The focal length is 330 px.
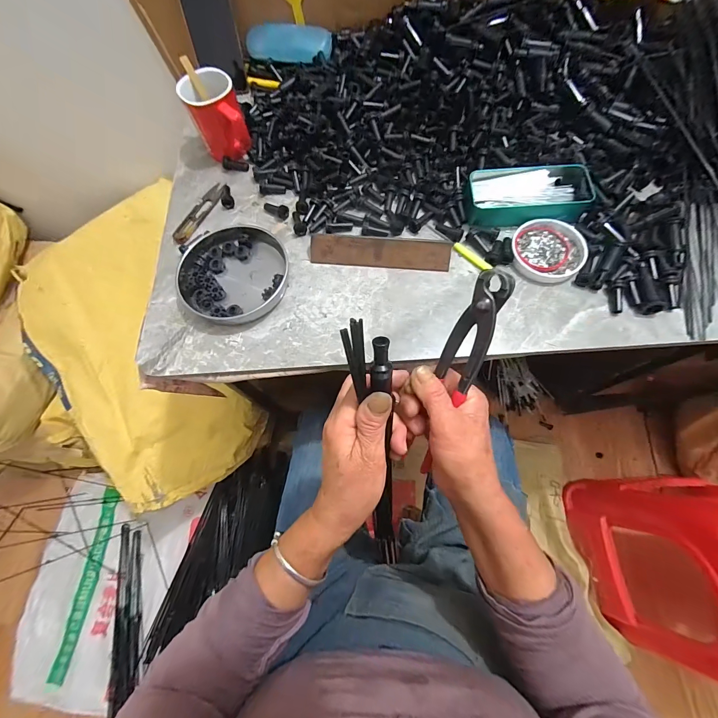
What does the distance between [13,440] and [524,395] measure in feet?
4.83

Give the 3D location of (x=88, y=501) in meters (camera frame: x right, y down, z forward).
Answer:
(-0.944, 0.499, 1.150)

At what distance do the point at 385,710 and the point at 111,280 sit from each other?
38.54 inches

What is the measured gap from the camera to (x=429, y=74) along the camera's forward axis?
513 mm

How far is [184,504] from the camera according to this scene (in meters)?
1.13

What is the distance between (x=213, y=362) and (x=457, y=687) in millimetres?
385

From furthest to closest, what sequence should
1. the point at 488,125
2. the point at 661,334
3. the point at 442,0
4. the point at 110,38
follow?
the point at 110,38, the point at 442,0, the point at 488,125, the point at 661,334

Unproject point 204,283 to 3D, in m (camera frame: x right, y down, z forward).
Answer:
(-0.203, -0.099, 0.434)

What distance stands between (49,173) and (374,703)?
4.946 feet

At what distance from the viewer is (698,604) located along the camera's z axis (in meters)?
0.94

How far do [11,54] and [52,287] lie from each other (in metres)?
0.66

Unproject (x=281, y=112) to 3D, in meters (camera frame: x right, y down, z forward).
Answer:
(-0.126, -0.400, 0.534)

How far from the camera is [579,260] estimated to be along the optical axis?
41.9cm

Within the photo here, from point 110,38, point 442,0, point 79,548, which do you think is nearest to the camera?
point 442,0

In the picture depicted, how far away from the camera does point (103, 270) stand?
2.679ft

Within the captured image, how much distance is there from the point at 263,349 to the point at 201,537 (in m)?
0.97

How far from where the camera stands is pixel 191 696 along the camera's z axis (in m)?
0.26

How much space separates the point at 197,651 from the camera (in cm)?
26.8

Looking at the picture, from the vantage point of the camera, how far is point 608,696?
0.25 metres

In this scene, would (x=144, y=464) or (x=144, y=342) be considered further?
(x=144, y=464)

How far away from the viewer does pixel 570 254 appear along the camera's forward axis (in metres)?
0.43

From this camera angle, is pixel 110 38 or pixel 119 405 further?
pixel 110 38

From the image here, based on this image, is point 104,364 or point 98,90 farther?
point 98,90
